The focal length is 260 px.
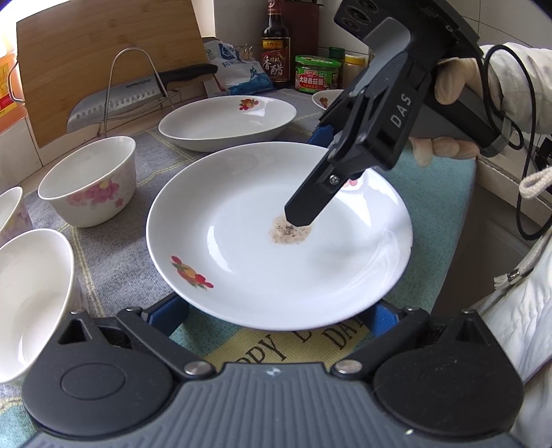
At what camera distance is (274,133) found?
0.270 meters

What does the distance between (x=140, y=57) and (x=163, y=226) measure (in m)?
0.366

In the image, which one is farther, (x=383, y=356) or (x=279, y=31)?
(x=279, y=31)

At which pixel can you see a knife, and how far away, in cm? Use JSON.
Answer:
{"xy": [114, 103], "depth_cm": 30.9}

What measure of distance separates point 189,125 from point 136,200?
16.3 cm

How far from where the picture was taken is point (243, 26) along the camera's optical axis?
0.465m

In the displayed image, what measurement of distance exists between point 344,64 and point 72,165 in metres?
0.562

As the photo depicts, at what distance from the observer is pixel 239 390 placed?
5.3 cm

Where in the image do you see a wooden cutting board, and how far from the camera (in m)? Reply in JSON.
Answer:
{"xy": [104, 52], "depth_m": 0.266}

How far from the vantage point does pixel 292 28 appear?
1.472 ft

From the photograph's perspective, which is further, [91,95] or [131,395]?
[91,95]

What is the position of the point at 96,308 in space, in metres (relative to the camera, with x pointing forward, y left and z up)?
(0.136, 0.119, -0.052)

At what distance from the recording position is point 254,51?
462 millimetres

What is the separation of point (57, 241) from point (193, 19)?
48.7cm

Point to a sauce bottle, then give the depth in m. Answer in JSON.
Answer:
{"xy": [275, 45], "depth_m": 0.443}

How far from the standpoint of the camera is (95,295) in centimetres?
14.3

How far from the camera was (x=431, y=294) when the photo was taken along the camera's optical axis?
0.488ft

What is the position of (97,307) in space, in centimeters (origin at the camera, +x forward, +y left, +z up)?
(13.7, 11.8, -5.1)

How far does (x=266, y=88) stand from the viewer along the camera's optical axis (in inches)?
18.63

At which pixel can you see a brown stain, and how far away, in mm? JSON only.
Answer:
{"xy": [291, 234], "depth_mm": 175}

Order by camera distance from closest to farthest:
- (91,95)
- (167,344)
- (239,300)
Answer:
(167,344)
(239,300)
(91,95)
